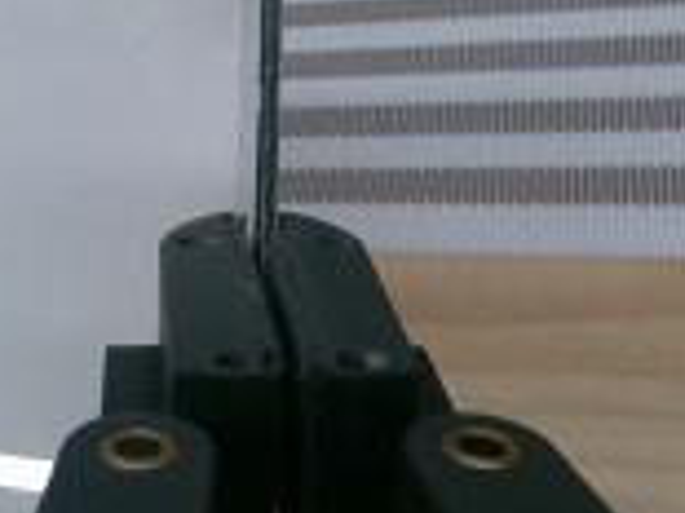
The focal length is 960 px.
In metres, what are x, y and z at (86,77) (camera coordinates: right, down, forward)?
(-0.041, -0.028, 0.148)

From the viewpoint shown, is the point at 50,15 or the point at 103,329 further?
the point at 50,15

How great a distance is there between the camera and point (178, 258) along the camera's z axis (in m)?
0.09

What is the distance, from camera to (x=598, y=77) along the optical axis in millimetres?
248

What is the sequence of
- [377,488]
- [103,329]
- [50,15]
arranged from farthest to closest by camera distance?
1. [50,15]
2. [103,329]
3. [377,488]

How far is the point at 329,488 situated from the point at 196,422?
0.038 ft

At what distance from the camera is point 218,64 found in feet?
0.46

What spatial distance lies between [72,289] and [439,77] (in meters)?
0.15

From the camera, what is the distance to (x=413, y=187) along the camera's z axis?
23.4 centimetres

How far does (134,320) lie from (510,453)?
0.215ft

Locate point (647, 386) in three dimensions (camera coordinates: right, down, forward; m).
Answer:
(0.056, 0.025, 0.194)

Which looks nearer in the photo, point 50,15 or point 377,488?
point 377,488

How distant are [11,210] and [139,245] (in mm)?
25

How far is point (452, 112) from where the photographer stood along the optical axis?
0.814ft

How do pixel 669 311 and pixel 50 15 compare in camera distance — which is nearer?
pixel 50 15

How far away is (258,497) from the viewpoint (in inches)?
3.04

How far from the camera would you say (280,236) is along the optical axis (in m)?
0.10

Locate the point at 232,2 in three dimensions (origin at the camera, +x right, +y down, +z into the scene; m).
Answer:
(-0.017, -0.039, 0.145)

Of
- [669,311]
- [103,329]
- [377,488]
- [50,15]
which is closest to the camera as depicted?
[377,488]

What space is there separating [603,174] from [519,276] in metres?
0.03

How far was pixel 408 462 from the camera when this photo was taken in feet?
0.23

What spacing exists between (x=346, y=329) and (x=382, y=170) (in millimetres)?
161

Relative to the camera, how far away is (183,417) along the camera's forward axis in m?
0.07
